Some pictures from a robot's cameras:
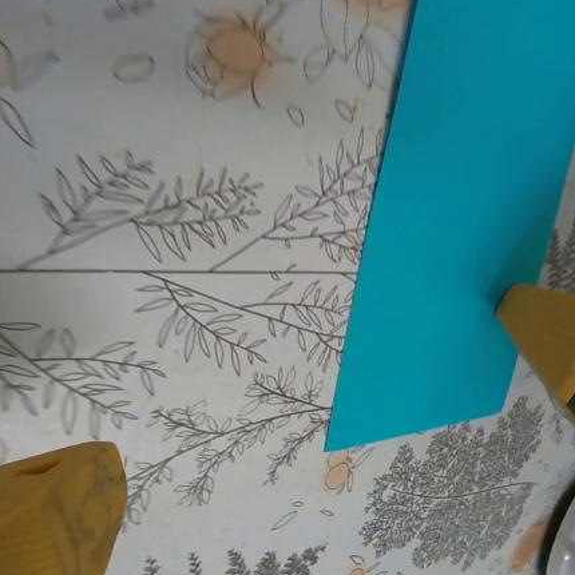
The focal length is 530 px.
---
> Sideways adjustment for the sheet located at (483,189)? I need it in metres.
right by 0.042
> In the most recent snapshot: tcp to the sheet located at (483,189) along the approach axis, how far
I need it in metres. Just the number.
0.113
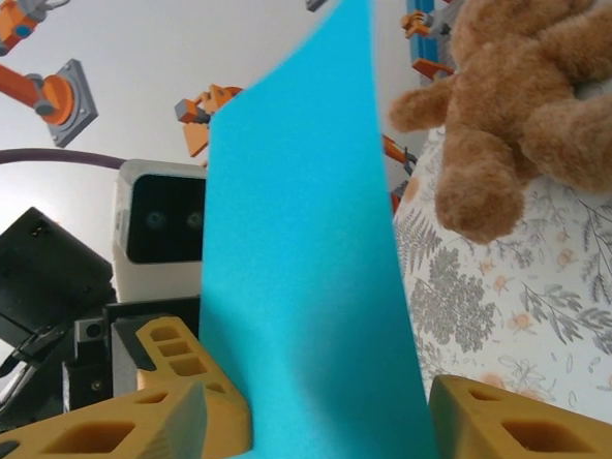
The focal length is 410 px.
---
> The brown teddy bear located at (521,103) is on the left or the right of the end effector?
right
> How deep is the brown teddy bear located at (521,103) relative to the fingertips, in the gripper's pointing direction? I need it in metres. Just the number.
0.275
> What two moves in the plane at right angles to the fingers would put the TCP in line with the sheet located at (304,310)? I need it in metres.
left by 0.004 and up by 0.007
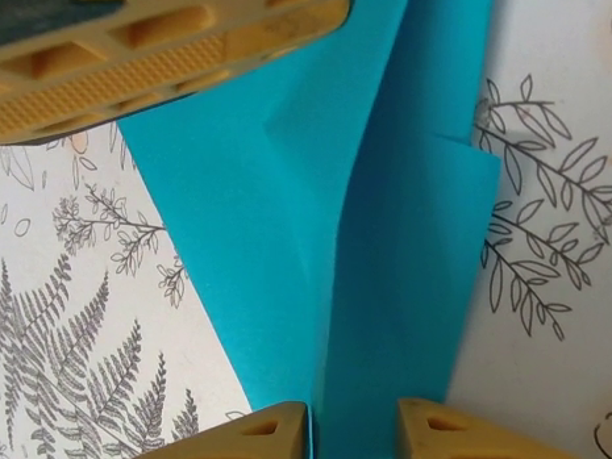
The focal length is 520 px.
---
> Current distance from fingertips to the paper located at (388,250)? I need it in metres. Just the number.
0.033
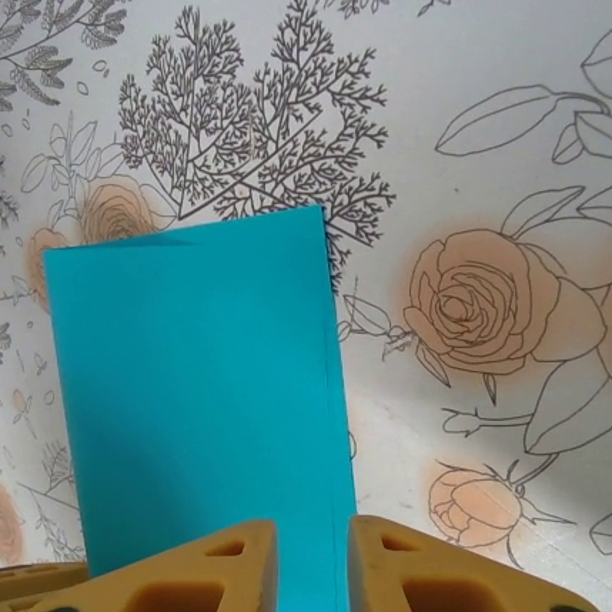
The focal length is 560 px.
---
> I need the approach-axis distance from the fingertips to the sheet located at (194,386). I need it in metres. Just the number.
0.056
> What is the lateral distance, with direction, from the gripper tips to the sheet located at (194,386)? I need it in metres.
left by 0.030
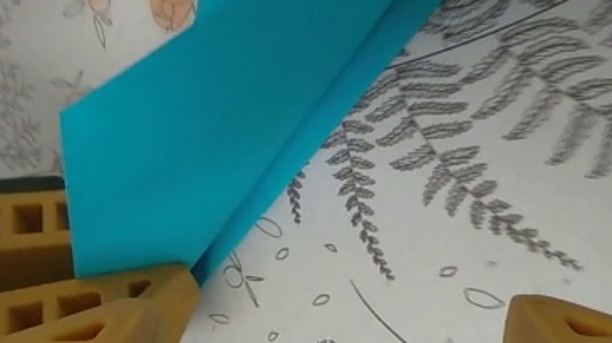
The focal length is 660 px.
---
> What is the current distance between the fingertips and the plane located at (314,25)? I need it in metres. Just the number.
0.061
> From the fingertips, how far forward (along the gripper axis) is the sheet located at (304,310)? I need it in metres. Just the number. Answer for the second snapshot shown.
0.024
